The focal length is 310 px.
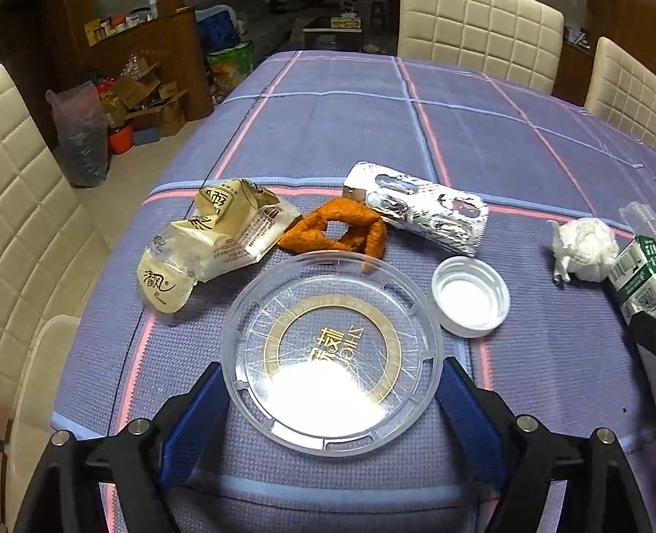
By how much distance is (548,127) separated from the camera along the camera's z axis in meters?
0.283

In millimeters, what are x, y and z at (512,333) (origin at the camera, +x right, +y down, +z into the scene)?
(90, 32, 127)

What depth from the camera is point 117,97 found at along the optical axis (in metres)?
1.459

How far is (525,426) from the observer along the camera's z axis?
63mm

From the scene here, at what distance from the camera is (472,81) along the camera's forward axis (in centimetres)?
35.7

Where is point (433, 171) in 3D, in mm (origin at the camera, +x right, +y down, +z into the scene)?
(75, -69, 202)

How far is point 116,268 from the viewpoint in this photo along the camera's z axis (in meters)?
0.155

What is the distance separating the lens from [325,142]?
22.4 cm

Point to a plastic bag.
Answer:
(83, 141)

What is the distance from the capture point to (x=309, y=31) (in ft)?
7.896

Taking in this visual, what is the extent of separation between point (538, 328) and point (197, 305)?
0.172m

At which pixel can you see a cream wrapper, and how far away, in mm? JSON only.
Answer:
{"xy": [213, 241], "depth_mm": 119}

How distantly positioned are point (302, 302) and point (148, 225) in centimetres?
12.2

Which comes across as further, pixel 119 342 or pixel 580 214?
pixel 580 214

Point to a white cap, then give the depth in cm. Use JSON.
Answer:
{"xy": [470, 294], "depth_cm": 13.3}

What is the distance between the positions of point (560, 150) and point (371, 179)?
0.265 m

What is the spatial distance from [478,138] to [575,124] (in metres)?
0.270

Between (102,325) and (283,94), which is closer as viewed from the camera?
(102,325)

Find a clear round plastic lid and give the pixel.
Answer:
(332, 311)

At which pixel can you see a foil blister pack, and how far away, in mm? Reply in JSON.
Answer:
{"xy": [422, 211], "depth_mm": 140}

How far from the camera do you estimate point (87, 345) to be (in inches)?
4.87

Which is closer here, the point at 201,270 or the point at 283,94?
the point at 201,270
